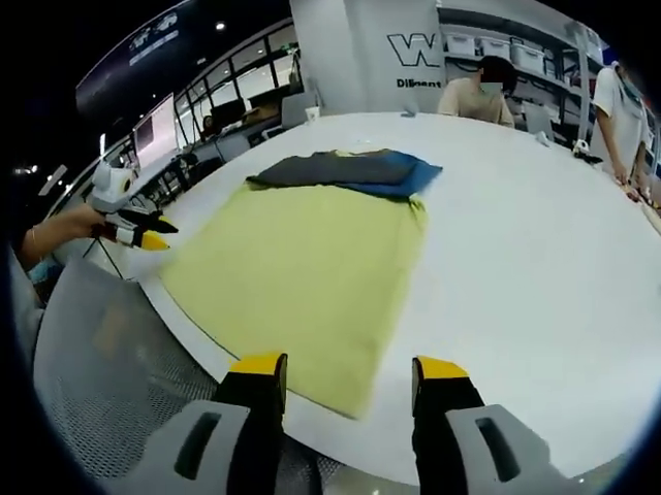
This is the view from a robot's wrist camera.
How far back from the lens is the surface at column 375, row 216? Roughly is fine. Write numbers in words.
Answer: Twenty-six centimetres.
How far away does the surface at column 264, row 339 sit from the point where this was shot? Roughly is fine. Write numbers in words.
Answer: Seventeen centimetres.
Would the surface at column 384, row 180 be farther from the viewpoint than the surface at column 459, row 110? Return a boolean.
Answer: False
